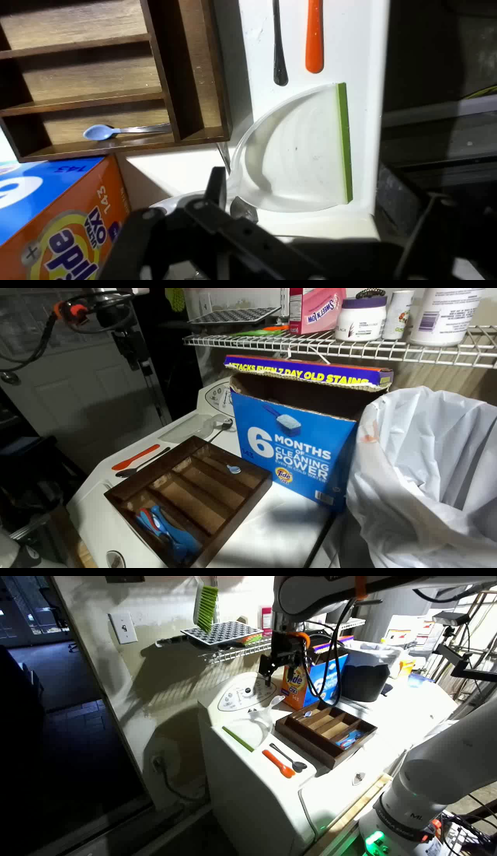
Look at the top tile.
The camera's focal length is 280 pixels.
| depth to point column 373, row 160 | 45.7 cm |
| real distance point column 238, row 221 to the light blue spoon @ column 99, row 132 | 40.1 cm |
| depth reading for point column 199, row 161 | 46.2 cm |
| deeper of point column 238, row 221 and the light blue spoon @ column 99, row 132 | the light blue spoon @ column 99, row 132 |
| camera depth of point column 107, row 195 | 42.6 cm |
